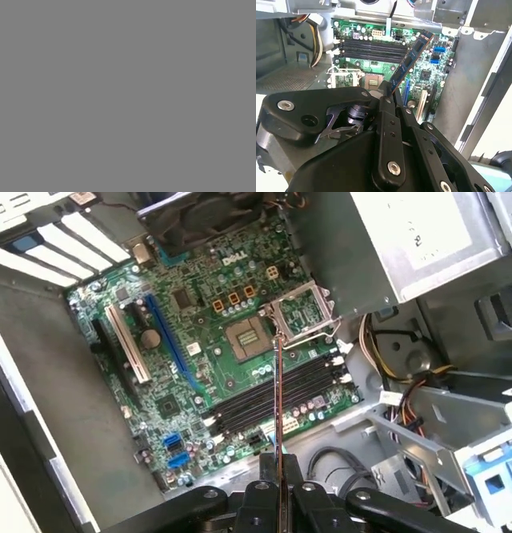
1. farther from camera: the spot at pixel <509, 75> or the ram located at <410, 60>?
the spot at pixel <509, 75>
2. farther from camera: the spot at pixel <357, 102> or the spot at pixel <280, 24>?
the spot at pixel <280, 24>
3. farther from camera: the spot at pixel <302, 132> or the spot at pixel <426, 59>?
the spot at pixel <426, 59>
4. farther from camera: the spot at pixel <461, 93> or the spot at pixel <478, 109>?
the spot at pixel <461, 93>
